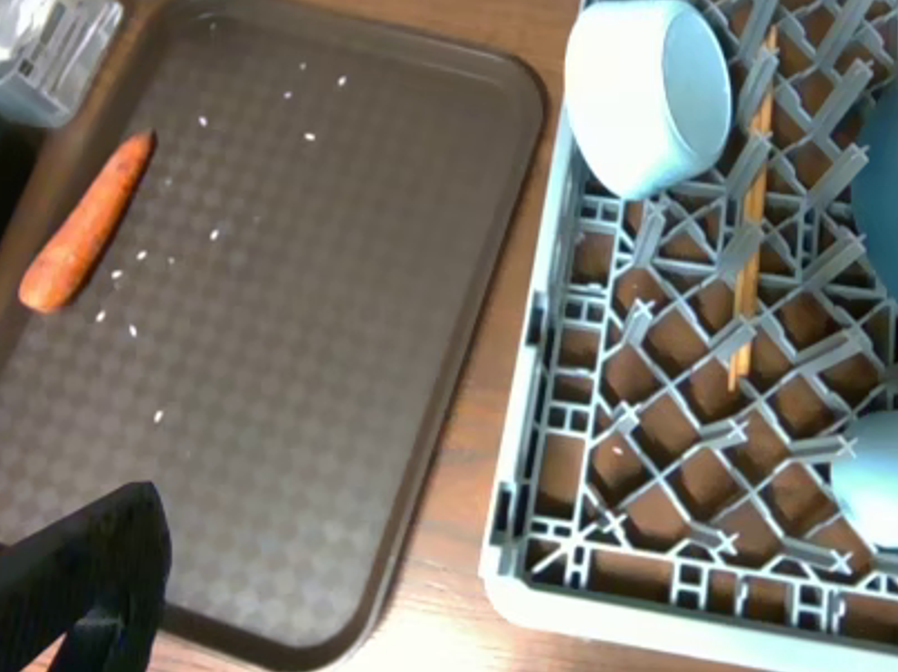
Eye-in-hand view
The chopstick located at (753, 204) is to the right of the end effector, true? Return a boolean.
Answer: True
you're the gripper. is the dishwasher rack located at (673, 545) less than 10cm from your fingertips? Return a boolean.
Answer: False
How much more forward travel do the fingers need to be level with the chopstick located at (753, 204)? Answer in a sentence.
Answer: Along where the gripper points, the separation between its tips and the chopstick located at (753, 204) is 0.360m.
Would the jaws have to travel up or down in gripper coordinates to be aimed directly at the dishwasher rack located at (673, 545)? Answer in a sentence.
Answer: For pointing at the dishwasher rack located at (673, 545), the required vertical shift in the gripper's own frame is down.
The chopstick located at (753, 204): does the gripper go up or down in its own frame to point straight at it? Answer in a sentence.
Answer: For pointing at the chopstick located at (753, 204), the required vertical shift in the gripper's own frame is down.
